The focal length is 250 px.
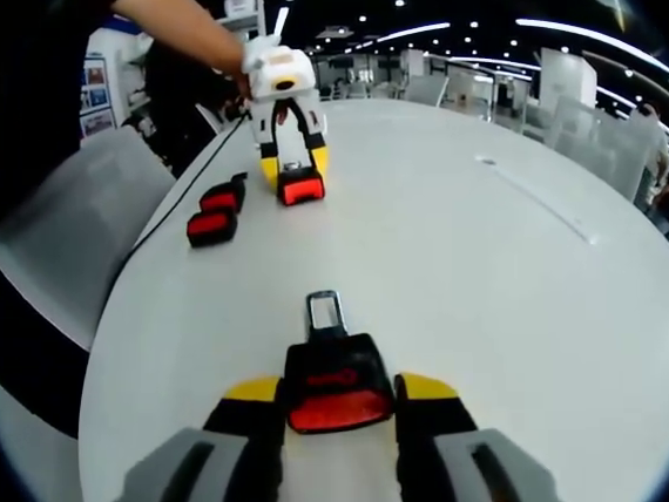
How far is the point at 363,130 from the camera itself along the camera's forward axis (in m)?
0.606

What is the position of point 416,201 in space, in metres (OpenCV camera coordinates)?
(0.095, -0.059, 0.276)

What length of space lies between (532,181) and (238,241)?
0.497m

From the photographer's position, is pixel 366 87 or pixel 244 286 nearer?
pixel 244 286

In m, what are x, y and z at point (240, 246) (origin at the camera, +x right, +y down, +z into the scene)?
(-0.092, -0.005, 0.231)

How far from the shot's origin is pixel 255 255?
0.714 ft

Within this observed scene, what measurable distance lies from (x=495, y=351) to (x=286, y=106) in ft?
1.153

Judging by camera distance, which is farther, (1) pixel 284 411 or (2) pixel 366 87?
(2) pixel 366 87

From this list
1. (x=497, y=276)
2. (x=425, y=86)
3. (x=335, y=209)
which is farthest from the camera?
(x=425, y=86)

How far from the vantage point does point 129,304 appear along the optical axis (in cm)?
17.8

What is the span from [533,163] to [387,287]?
581 millimetres

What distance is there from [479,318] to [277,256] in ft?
0.558

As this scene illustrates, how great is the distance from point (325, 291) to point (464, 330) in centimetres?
9.9

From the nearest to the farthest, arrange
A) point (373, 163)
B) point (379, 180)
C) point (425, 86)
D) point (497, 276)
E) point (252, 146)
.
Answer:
point (497, 276)
point (379, 180)
point (373, 163)
point (252, 146)
point (425, 86)

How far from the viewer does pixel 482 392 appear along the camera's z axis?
0.346ft

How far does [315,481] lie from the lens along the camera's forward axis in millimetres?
79

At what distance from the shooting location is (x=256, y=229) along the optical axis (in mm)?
253

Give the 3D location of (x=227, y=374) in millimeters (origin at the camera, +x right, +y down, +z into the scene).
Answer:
(-66, 75, 128)

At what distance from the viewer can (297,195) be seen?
0.268 meters

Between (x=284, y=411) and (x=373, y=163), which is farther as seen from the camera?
(x=373, y=163)

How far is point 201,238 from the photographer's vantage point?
22.1 centimetres

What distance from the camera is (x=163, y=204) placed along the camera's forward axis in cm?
35.6

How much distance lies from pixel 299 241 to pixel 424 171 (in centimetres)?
23.8
